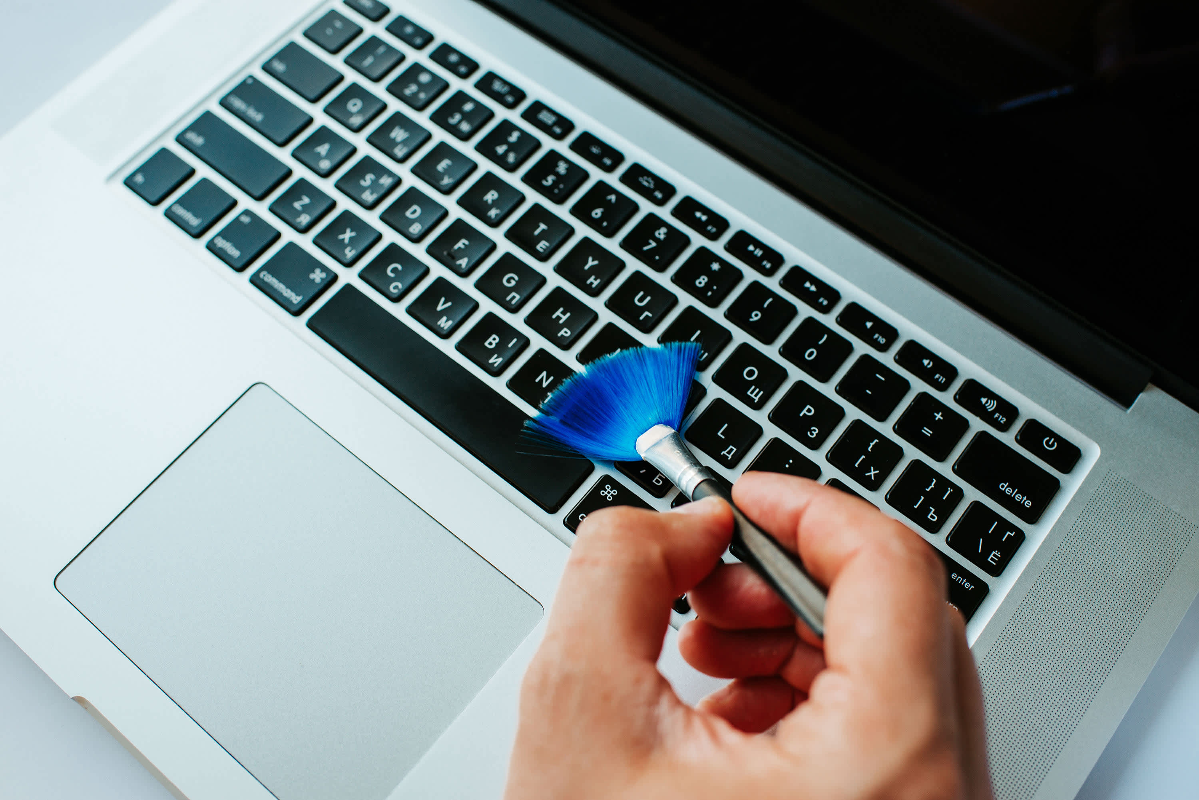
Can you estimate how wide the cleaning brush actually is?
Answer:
About 4.1 centimetres
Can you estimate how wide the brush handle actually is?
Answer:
About 0.9 centimetres
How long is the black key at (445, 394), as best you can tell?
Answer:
About 10.5 centimetres
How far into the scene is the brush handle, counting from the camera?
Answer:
About 25.3 centimetres
